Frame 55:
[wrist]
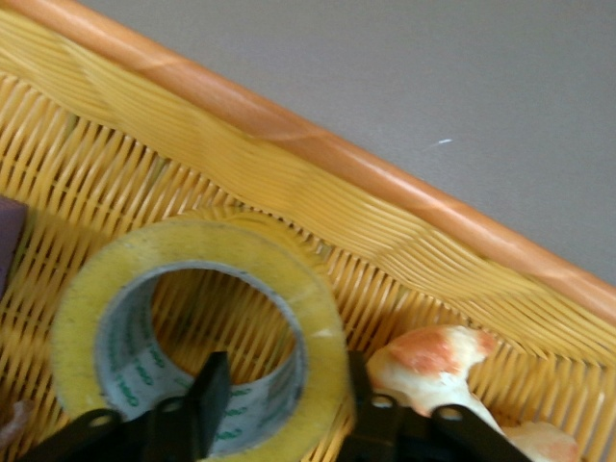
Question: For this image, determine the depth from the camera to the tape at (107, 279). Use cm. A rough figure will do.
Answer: It's roughly 12 cm from the lens.

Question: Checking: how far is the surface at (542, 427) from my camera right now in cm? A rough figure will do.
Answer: Looks like 17 cm.

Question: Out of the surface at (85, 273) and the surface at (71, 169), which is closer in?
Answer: the surface at (85, 273)

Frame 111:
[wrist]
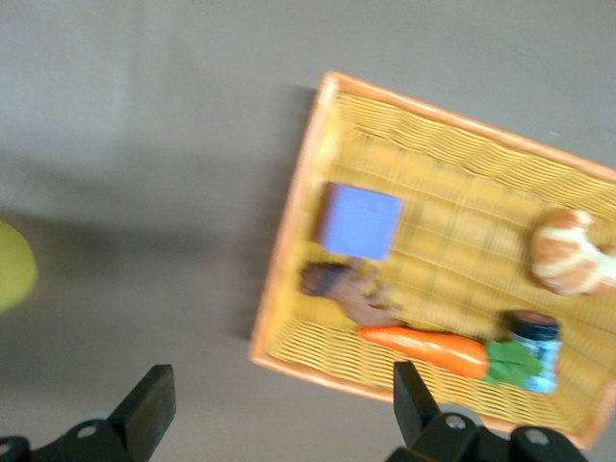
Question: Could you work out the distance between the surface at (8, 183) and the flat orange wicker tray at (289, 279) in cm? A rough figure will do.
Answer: About 31 cm apart.

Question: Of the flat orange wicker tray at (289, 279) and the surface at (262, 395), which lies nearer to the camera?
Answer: The flat orange wicker tray at (289, 279) is in front.

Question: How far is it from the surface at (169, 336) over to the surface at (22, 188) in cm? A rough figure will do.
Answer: ~22 cm

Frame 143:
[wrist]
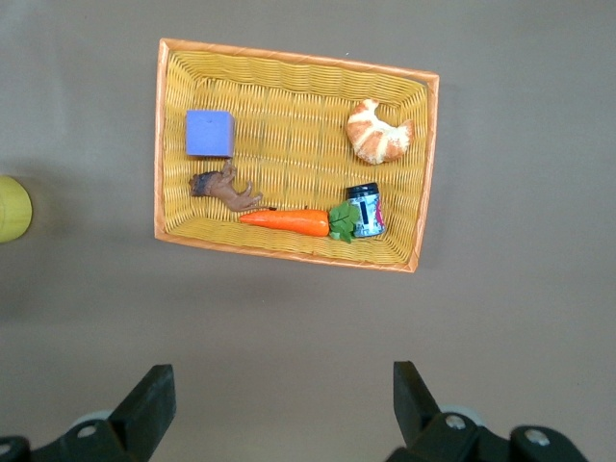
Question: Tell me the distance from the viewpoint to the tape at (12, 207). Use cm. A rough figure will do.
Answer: It's roughly 57 cm from the lens.

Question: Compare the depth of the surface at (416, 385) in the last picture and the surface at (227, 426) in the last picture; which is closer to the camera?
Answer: The surface at (416, 385) in the last picture is nearer.

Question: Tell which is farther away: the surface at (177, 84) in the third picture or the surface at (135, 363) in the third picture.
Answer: The surface at (135, 363) in the third picture is the more distant one.

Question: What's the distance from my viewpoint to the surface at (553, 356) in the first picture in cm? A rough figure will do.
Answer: The camera is 17 cm from the surface at (553, 356) in the first picture.

